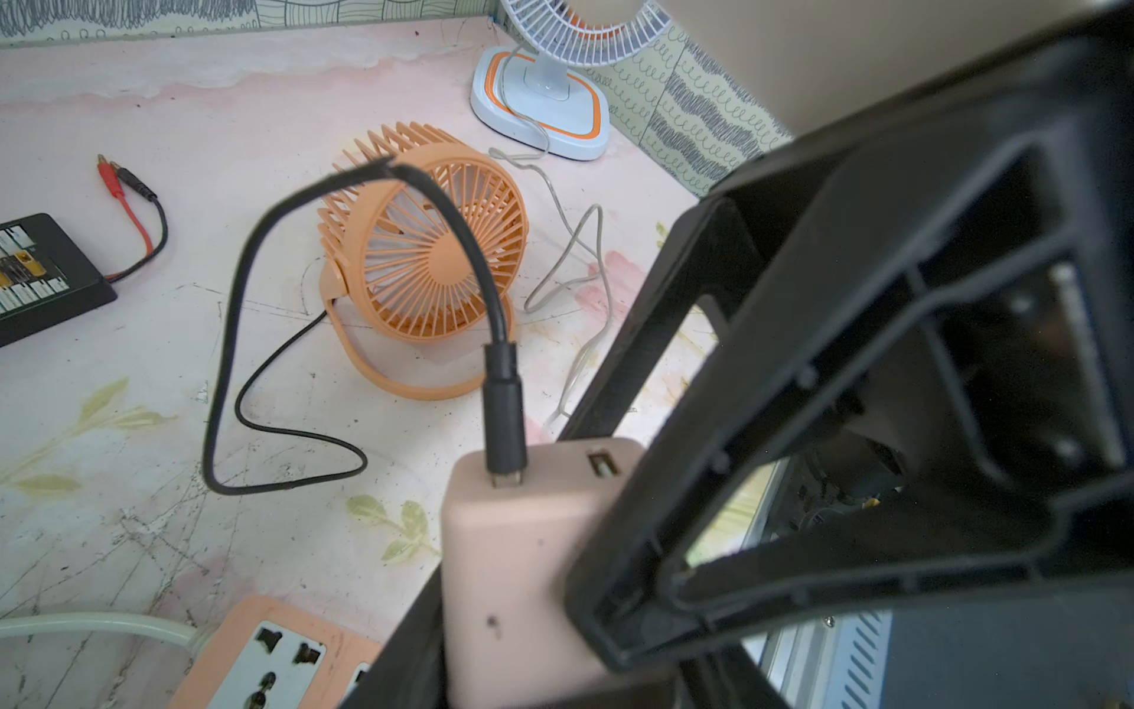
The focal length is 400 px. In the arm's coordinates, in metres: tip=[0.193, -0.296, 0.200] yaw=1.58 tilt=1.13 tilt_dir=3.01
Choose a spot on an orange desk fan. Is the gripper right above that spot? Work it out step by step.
Orange desk fan: at (399, 267)
Spot straight below the gripper: (559, 570)
Error right in the image ≈ -0.075 m
Error up in the image ≈ 0.167 m
Image right, in the arm's axes = (cos(yaw), sin(yaw)) = (cos(1.58), sin(1.58)) = (-0.009, 1.000)
Image up, in the arm's axes = (-sin(yaw), cos(yaw)) = (-1.000, -0.009)
Move = error right * image right + error up * image up = -0.075 * (-0.009, 1.000) + 0.167 * (-1.000, -0.009) = (-0.166, -0.077) m
Goal = tip + move = (0.193, -0.296) + (-0.166, -0.077) = (0.027, -0.373) m
Distance to move = sqrt((-0.166)^2 + (-0.077)^2) = 0.183 m
Lined up (within 0.02 m)? 0.183 >= 0.02, so no
